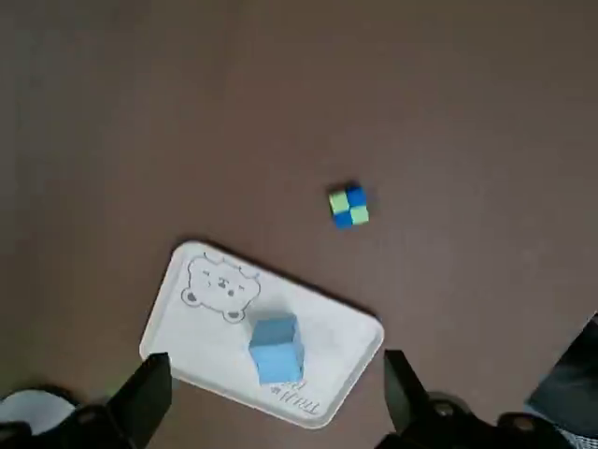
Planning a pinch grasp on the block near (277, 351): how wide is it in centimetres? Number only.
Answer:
6.9
